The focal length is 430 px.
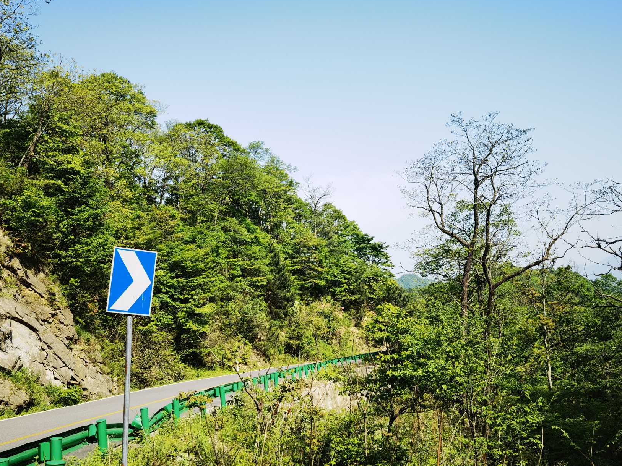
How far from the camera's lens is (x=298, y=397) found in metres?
7.52

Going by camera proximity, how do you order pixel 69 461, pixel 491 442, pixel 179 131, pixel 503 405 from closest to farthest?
pixel 69 461
pixel 491 442
pixel 503 405
pixel 179 131

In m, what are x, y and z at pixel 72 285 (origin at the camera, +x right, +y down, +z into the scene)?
(-11.15, 2.44, 20.01)

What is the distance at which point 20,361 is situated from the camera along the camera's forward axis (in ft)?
48.7

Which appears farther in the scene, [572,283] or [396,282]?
[396,282]

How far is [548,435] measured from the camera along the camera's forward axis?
18635 mm

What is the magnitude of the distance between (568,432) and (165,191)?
3410 centimetres

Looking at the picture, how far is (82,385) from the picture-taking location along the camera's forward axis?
1688cm

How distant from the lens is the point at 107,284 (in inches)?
857

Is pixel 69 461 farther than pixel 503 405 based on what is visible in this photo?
No

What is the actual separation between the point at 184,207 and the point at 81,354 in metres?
21.3

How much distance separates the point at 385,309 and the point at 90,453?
321 inches

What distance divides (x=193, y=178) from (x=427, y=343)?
3147cm

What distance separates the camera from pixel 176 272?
26.0 metres

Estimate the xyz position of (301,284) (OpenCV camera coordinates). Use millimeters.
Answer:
(-957, 5247, 43826)

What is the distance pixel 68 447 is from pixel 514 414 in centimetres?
1198

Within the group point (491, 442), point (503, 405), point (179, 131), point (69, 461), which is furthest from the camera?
point (179, 131)

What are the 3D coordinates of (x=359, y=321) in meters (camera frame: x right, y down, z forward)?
(4.85, 8.92, 43.65)

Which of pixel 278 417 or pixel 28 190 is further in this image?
pixel 28 190

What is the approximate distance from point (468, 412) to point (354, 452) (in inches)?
127

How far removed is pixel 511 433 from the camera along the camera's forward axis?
1152cm

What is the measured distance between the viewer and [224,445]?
23.0 ft

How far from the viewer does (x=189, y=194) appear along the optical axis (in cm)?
3905
